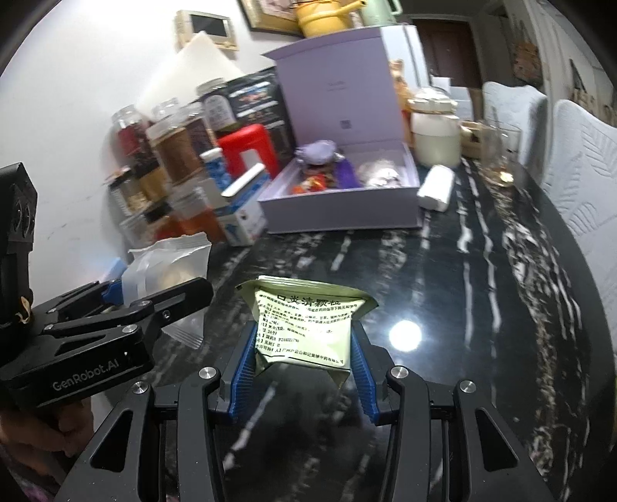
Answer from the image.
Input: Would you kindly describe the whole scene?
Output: A black gripper with blue inner pads holds a pale green packet over a glossy black table with white veining, while another gripper at the left holds a translucent bag. Further back on the table are an open lavender box with assorted items inside, a rack of jars, a white-filled jar and a glass mug. White patterned chairs stand along the right side, and a doorway is visible in the background.
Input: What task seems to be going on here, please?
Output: Picking up and moving small packets
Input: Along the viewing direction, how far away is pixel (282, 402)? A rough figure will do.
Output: 17 cm.
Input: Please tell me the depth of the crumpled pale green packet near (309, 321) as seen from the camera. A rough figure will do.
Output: Roughly 11 cm from the viewpoint.
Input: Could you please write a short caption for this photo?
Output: A gripper holds a small printed packet above a dark marbled table with an open box and jars on it.
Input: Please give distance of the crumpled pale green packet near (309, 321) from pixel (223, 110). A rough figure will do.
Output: Roughly 41 cm.
